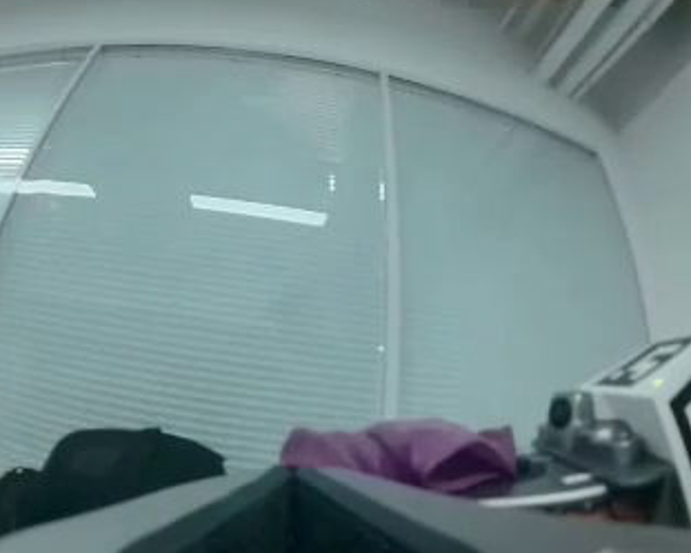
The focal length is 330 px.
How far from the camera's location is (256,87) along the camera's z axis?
3.477 ft

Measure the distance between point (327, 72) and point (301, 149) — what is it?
0.43 meters

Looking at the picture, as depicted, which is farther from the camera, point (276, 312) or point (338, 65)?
point (338, 65)

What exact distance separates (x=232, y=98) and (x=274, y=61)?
0.28 m

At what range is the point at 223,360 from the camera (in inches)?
27.93

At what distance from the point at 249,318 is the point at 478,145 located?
3.399ft

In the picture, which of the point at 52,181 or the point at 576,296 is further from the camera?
the point at 576,296

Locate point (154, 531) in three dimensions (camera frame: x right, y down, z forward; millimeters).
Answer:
(-39, 56, 53)

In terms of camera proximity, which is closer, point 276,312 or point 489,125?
point 276,312

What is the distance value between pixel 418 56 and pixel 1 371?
185.0 centimetres

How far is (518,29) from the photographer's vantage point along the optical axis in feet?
5.67

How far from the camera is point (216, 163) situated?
90.1cm

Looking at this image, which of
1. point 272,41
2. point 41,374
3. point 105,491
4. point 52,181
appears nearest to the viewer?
point 105,491

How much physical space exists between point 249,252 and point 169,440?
49.0cm

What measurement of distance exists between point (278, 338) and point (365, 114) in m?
0.83

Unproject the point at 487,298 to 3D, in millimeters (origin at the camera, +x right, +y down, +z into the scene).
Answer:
(411, 60, 960)

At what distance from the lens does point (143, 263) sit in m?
0.74

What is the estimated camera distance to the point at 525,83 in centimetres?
151.4

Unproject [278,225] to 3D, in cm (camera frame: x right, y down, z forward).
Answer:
(-17.4, -13.9, 87.6)

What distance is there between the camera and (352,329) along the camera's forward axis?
2.699ft

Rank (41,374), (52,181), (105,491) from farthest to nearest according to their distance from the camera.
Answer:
1. (52,181)
2. (41,374)
3. (105,491)

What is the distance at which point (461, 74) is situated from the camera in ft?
4.52

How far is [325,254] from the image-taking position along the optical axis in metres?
0.88
